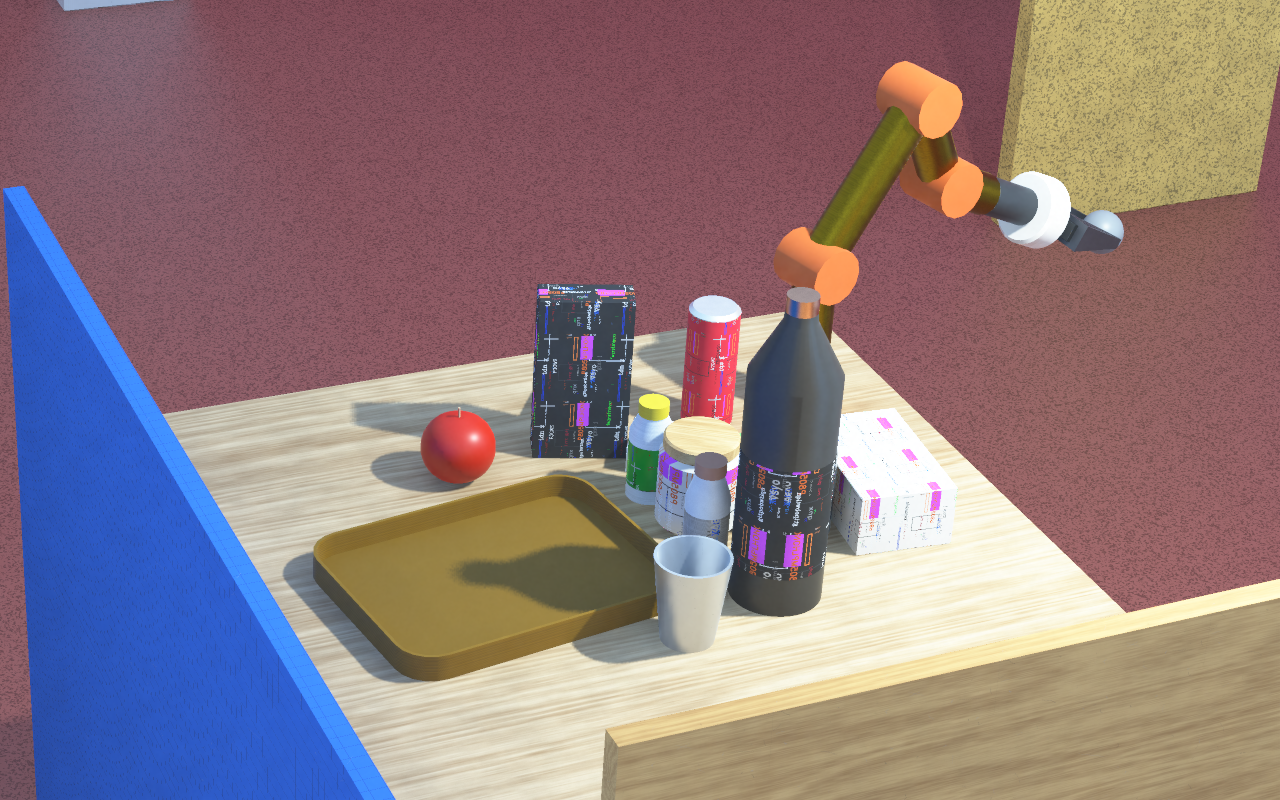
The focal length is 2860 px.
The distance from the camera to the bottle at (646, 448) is 276 cm.
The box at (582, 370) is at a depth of 281 cm.
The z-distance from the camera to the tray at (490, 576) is 266 cm.
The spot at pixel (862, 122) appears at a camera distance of 553 cm.
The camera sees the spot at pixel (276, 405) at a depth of 291 cm.
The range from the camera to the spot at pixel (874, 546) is 273 cm.
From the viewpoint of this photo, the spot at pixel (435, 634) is 257 cm away.
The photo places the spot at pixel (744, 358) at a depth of 306 cm.
